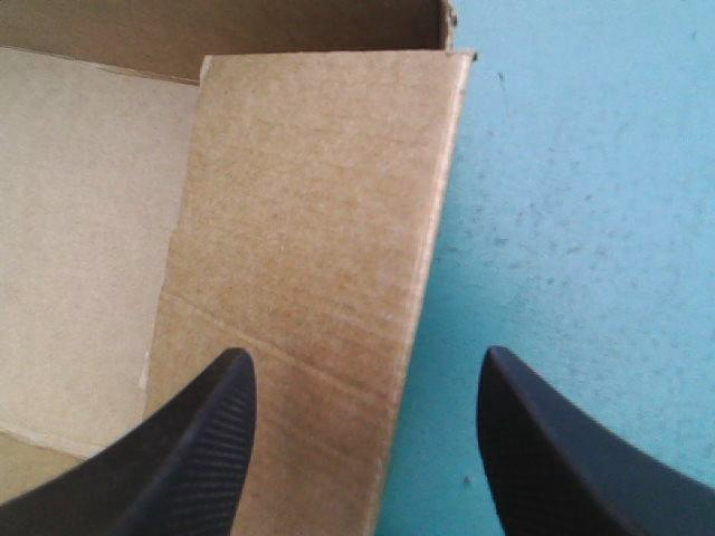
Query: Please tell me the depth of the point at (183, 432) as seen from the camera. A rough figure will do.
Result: 8 centimeters
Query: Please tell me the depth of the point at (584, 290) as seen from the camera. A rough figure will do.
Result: 23 centimeters
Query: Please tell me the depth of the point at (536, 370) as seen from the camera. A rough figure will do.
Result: 23 centimeters
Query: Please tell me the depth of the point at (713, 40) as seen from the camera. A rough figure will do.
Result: 22 centimeters
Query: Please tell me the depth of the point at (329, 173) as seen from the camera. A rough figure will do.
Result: 14 centimeters
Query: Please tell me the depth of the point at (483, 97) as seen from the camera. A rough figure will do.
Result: 24 centimeters
